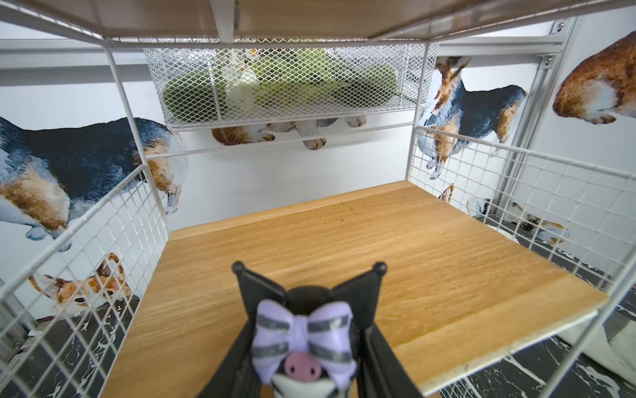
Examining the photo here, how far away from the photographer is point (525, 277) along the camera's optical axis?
15.3 centimetres

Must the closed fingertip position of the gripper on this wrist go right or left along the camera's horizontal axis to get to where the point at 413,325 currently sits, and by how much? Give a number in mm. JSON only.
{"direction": "right", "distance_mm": 60}

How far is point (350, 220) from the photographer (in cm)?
22.7

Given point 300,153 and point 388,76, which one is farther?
point 300,153

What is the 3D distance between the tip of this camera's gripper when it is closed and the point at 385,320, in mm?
62

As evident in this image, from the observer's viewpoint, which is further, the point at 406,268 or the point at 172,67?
the point at 172,67

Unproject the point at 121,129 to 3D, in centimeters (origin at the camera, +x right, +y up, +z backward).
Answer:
(-30.5, 9.7, -35.7)

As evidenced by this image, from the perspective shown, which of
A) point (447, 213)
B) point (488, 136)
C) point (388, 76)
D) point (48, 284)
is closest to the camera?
point (447, 213)

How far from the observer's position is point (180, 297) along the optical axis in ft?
0.517

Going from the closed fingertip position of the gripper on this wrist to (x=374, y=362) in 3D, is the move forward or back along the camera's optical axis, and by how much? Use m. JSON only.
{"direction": "back", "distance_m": 0.030}

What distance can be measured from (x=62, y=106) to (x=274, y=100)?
31.6cm

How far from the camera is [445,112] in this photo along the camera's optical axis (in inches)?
20.81

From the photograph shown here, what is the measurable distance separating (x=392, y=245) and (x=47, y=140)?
498 mm

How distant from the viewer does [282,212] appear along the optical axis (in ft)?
0.818

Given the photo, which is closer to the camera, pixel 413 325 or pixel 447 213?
pixel 413 325

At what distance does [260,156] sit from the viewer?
0.443m

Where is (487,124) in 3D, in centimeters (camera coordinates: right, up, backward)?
(45.9, 16.9, -57.9)

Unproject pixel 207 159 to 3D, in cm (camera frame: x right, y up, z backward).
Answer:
(-19.4, 6.2, -41.6)

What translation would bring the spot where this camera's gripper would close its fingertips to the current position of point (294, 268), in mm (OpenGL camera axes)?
(-13, -3, -78)

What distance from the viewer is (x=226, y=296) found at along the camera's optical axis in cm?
15.5

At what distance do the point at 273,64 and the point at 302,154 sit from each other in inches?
8.26

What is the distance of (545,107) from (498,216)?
0.289 m

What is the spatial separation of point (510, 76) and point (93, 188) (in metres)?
0.905

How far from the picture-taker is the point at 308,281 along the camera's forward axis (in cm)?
16.2

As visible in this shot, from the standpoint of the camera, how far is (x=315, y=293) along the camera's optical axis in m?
0.069

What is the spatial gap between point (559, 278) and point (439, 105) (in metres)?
0.457

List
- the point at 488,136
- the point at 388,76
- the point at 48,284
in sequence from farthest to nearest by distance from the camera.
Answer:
the point at 488,136 → the point at 48,284 → the point at 388,76
